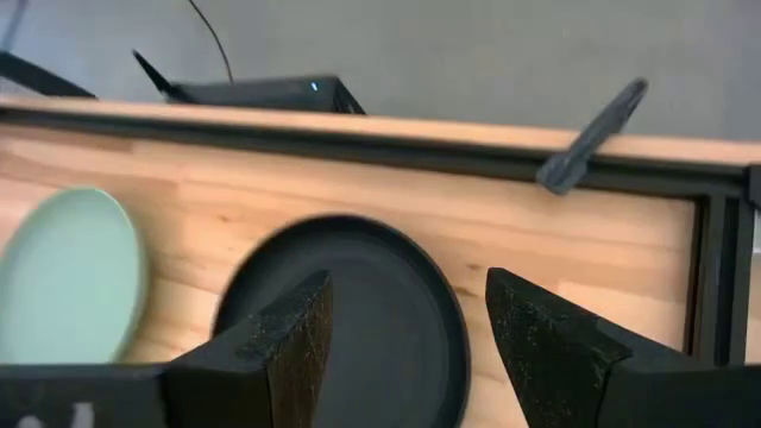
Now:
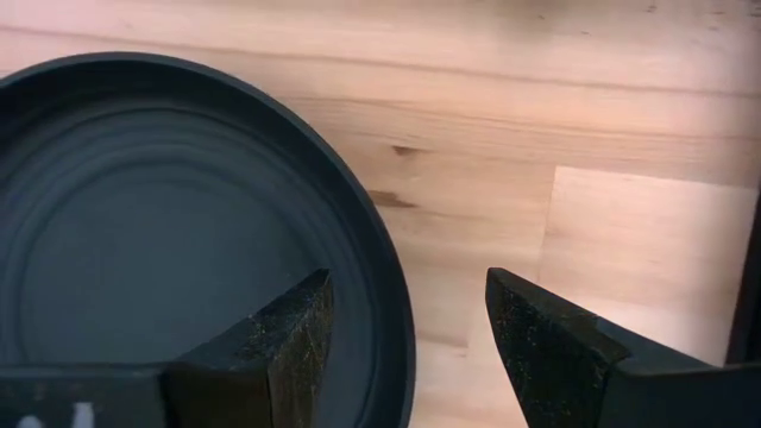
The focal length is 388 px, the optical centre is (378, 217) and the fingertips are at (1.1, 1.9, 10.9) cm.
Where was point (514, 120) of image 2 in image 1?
[536, 254]
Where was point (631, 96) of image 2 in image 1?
[603, 245]
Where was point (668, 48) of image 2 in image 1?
[624, 221]
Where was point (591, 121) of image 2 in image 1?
[580, 257]
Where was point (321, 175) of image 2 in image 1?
[429, 275]
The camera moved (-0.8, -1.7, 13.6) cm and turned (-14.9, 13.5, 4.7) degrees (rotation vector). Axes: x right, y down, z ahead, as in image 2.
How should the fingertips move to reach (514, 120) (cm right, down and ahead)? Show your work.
Match in image 1: (536, 254)
Lens distortion: small
Corrected for the turn = (536, 254) rotated by (14.9, -13.5, -4.7) degrees = (436, 144)
Parallax in x = 436 - 514 = -78 px
Pixels from centre = 436 - 378 = 58 px
Depth = (focal length × move right - pixels from centre × move ahead) / parallax = (388 × (-0.8) - 58 × 13.6) / (-78) = (-310.4 - 788.8) / (-78) = -1099.2 / (-78) = 14.1 cm
Right of the camera = (x - centre x) × depth / focal length = (514 - 378) × 14.1 / 388 = 4.9 cm
Down from the camera = (y - centre y) × depth / focal length = (120 - 217) × 14.1 / 388 = -3.5 cm
Offset = (right, down, depth) - fingertips = (4.9, -3.5, 14.1) - (1.1, 1.9, 10.9) = (3.8, -5.4, 3.2) cm
Between the fingers? no
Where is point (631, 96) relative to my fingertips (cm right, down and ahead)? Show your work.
Match in image 1: (603, 245)
Lens distortion: small
Corrected for the turn = (603, 245) rotated by (14.9, -13.5, -4.7) degrees = (494, 131)
Parallax in x = 494 - 631 = -137 px
Pixels from centre = 494 - 378 = 116 px
Depth = (focal length × move right - pixels from centre × move ahead) / parallax = (388 × (-0.8) - 116 × 13.6) / (-137) = (-310.4 - 1577.6) / (-137) = -1888 / (-137) = 13.8 cm
Right of the camera = (x - centre x) × depth / focal length = (631 - 378) × 13.8 / 388 = 9.0 cm
Down from the camera = (y - centre y) × depth / focal length = (96 - 217) × 13.8 / 388 = -4.3 cm
Offset = (right, down, depth) - fingertips = (9.0, -4.3, 13.8) - (1.1, 1.9, 10.9) = (7.9, -6.2, 2.9) cm
Between the fingers? no
